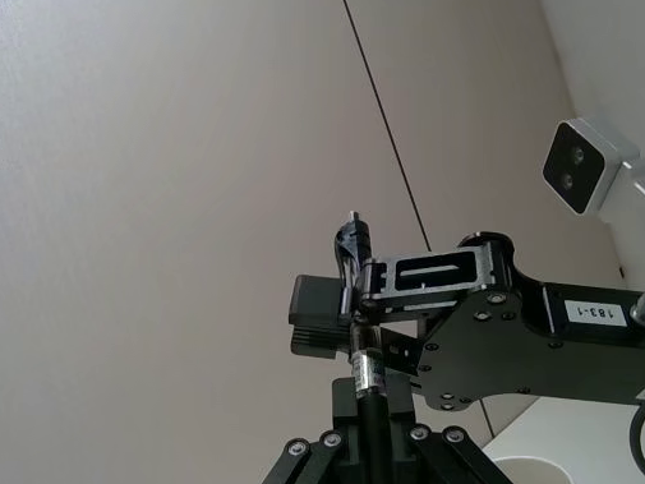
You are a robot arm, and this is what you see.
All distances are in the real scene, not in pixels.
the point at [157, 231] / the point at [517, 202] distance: 19.4 in.
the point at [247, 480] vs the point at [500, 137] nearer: The point at [247, 480].
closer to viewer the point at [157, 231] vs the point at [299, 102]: The point at [157, 231].
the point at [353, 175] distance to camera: 21.6 in.
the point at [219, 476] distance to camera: 16.6 in.
